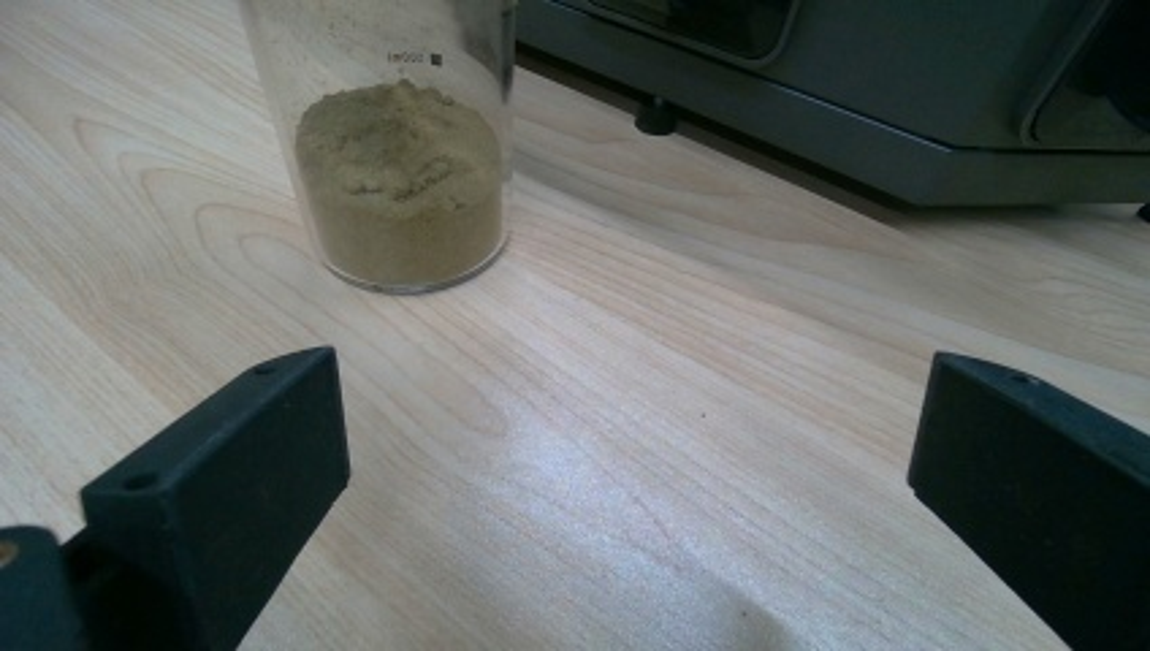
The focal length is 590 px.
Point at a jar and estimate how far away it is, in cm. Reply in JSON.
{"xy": [386, 71], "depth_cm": 10.2}
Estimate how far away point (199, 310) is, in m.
0.13
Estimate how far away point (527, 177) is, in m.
0.17
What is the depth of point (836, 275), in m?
0.15
